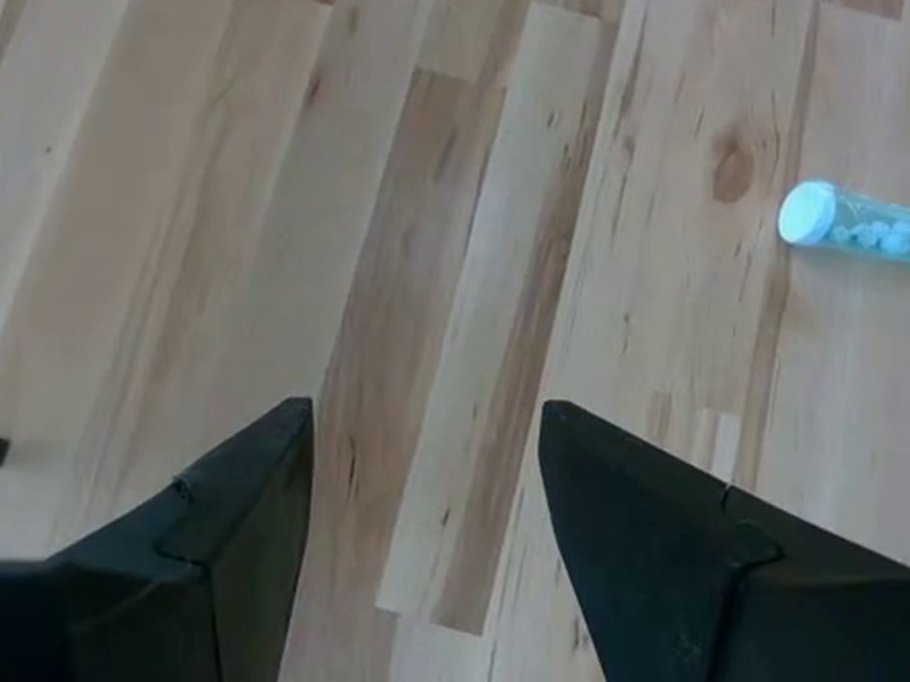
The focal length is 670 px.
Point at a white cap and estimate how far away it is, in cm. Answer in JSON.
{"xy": [808, 215], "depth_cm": 28.2}
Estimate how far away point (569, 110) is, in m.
0.303
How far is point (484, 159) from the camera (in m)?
0.296
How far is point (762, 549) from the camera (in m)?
0.062
